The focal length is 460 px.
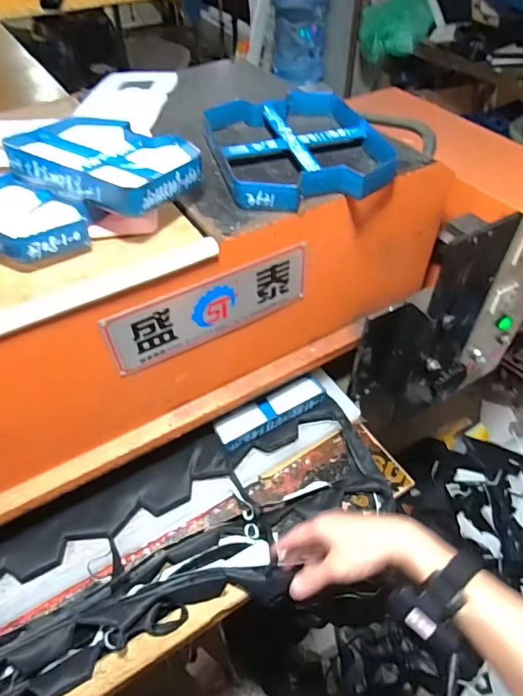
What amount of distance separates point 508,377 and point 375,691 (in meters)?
1.293

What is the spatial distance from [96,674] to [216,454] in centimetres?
31.2

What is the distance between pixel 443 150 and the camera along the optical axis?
34.34 inches

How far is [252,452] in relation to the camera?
0.757 m

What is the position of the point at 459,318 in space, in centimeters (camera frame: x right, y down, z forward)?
(34.2, -5.0, 79.4)

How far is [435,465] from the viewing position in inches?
55.59

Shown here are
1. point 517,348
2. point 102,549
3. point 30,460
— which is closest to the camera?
point 30,460

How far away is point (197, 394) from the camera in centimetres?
70.6

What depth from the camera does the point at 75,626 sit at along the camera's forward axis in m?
0.582

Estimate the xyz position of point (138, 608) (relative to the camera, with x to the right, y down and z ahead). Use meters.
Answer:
(-0.155, 0.329, 0.580)

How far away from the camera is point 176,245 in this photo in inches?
20.63

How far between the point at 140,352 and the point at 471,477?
3.677ft

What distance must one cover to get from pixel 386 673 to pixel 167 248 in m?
1.433

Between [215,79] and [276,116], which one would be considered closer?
[276,116]

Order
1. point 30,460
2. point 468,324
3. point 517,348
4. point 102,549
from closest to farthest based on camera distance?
point 30,460, point 102,549, point 468,324, point 517,348

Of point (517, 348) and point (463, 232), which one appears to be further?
point (517, 348)

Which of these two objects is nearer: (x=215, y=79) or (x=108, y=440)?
(x=108, y=440)

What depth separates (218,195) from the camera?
1.939 feet

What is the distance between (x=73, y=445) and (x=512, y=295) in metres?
0.775

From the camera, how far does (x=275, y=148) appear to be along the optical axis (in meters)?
0.639

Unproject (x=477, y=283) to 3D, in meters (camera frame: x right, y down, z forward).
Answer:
(0.351, -0.105, 0.746)

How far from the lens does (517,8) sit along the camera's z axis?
1503 millimetres

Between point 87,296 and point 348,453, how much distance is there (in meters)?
0.485
